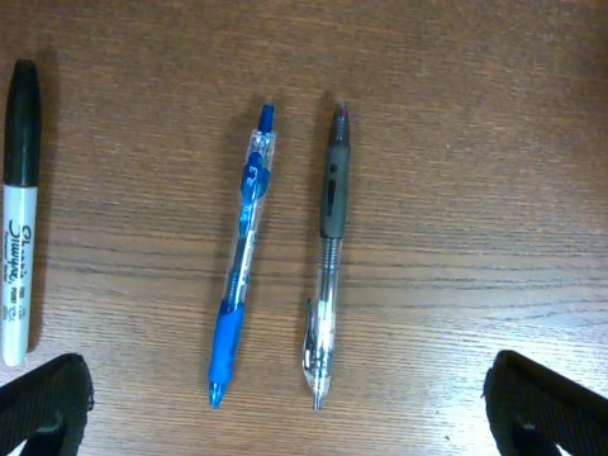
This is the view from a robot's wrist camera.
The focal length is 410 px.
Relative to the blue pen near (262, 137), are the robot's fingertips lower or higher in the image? lower
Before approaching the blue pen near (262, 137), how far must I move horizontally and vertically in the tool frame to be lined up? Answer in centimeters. left by 1.2 centimeters / up by 3.1 centimeters
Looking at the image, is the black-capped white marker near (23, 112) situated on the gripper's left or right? left
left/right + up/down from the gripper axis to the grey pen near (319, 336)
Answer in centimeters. right by 1.3 centimeters / down by 5.7 centimeters
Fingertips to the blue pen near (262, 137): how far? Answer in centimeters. 10.5 centimeters
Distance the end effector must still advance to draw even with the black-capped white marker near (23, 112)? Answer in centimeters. 9.7 centimeters
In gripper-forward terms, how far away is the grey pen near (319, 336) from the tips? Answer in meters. 0.080 meters
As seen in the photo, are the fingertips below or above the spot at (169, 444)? above
